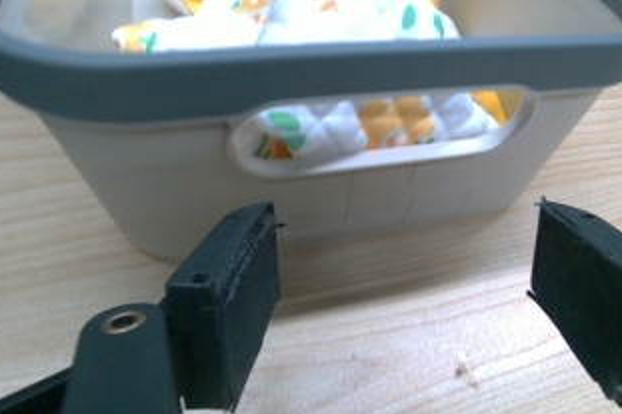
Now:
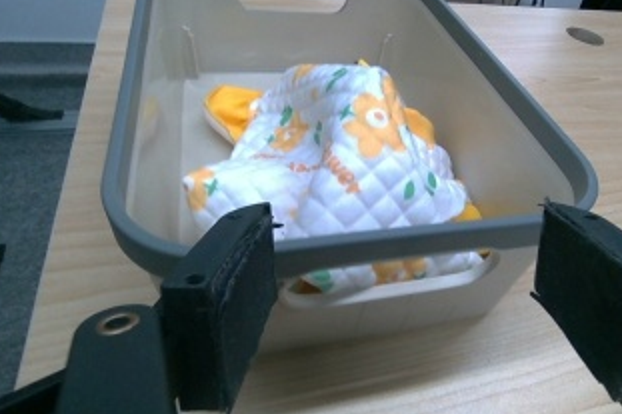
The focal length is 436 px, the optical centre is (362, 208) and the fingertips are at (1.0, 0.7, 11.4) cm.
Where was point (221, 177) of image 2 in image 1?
[161, 29]
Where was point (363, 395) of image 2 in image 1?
[357, 300]
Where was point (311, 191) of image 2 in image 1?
[271, 15]
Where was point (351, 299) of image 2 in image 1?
[333, 165]
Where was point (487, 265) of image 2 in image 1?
[514, 122]
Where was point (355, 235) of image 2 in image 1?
[326, 48]
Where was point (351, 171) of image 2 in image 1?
out of view
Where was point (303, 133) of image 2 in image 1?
out of view
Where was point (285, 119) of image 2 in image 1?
out of view
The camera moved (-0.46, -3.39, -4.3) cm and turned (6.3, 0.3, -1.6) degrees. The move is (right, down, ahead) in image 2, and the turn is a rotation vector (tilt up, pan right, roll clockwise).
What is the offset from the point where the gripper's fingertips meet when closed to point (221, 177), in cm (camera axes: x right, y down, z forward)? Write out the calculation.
Same point in image 1: (161, 29)
Lens distortion: small
With the camera's turn undone = (161, 29) rotated by (-6.3, -0.3, 1.6) degrees = (170, 77)
Disparity in y = 77 - 177 = -100 px
Pixels from centre = 77 - 208 = -131 px
Depth = (focal length * move down - pixels from centre * move ahead) / disparity = (436 * (-3.39) - (-131) * (-4.3)) / (-100) = (-1478.04 - 563.3) / (-100) = -2041.34 / (-100) = 20.4 cm
Right of the camera = (x - centre x) * depth / focal length = (221 - 362) * 20.4 / 436 = -6.6 cm
Down from the camera = (y - centre y) * depth / focal length = (177 - 208) * 20.4 / 436 = -1.5 cm
From the fingertips = (right, down, depth) - fingertips = (-6.6, -1.5, 20.4) - (1.0, 0.7, 11.4) = (-7.6, -2.2, 9.0) cm
Between the fingers? no
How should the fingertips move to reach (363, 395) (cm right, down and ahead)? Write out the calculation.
Same point in image 1: (357, 300)
Lens distortion: small
With the camera's turn undone = (357, 300) rotated by (-6.3, -0.3, 1.6) degrees = (351, 351)
Disparity in y = 351 - 395 = -44 px
Pixels from centre = 351 - 208 = 143 px
Depth = (focal length * move down - pixels from centre * move ahead) / disparity = (436 * (-3.39) - 143 * (-4.3)) / (-44) = (-1478.04 - (-614.9)) / (-44) = -863.14 / (-44) = 19.6 cm
Right of the camera = (x - centre x) * depth / focal length = (363 - 362) * 19.6 / 436 = 0.0 cm
Down from the camera = (y - centre y) * depth / focal length = (395 - 208) * 19.6 / 436 = 8.4 cm
From the fingertips = (right, down, depth) - fingertips = (0.0, 8.4, 19.6) - (1.0, 0.7, 11.4) = (-1.0, 7.7, 8.2) cm
Between the fingers? no
